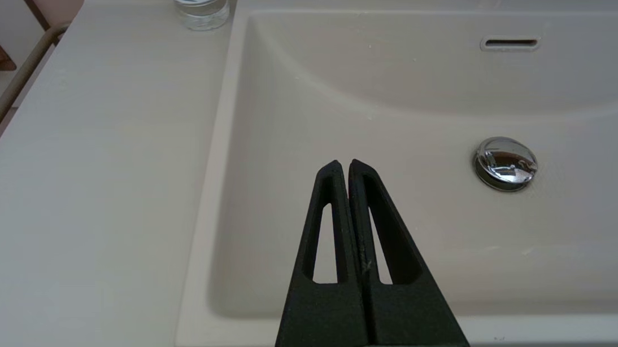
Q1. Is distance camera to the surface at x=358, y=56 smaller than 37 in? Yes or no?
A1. yes

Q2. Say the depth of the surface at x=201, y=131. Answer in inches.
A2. 15.8

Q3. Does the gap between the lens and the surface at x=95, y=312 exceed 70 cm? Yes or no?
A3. no

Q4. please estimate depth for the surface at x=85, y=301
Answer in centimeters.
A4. 30.9

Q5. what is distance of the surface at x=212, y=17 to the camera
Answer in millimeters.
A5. 468

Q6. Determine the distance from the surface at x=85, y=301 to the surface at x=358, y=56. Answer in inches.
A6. 14.8

